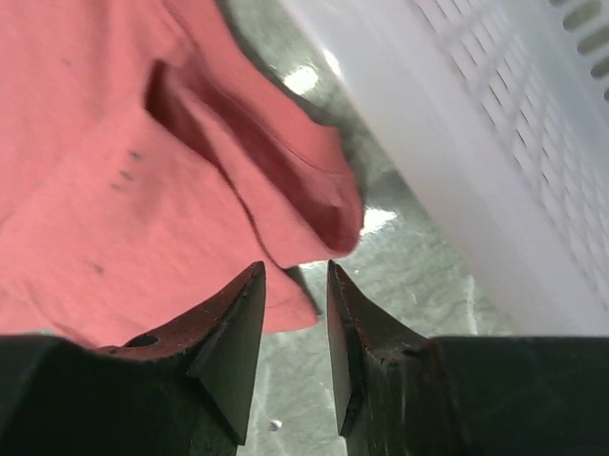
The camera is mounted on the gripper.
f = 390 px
nearer item, the red shirt at (75, 188) vs the spot at pixel (262, 81): The spot at pixel (262, 81)
the spot at pixel (12, 129) depth estimate: 0.22 meters
nearer item, the spot at pixel (289, 65) vs the spot at pixel (159, 234): The spot at pixel (289, 65)
estimated depth of the spot at pixel (540, 404): 0.03 meters
the spot at pixel (310, 293) or the spot at pixel (301, 251) farther away: The spot at pixel (310, 293)
